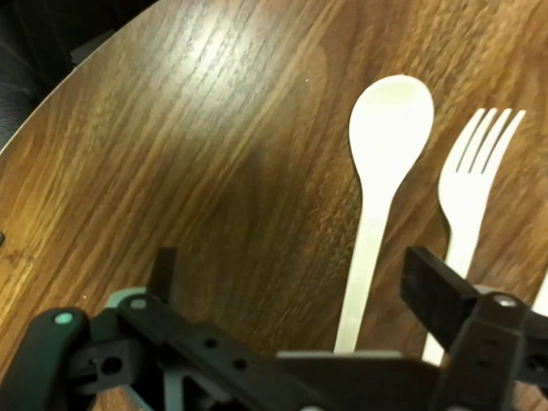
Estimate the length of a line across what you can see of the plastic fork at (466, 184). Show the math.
Real size ≈ 2.5 cm
Endpoints: (441, 175), (488, 192)
Apparent size = √((488 − 441)² + (192 − 175)²) = 50 px
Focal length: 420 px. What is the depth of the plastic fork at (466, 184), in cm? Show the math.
Depth = focal length × real size ÷ apparent size = 420 × 2.5 ÷ 50 = 21.0 cm
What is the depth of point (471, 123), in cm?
20.0
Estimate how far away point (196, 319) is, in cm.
22.7
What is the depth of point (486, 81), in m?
0.20
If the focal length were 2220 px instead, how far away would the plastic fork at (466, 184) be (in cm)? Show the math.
Depth = focal length × real size ÷ apparent size = 2220 × 2.5 ÷ 50 = 111.0 cm
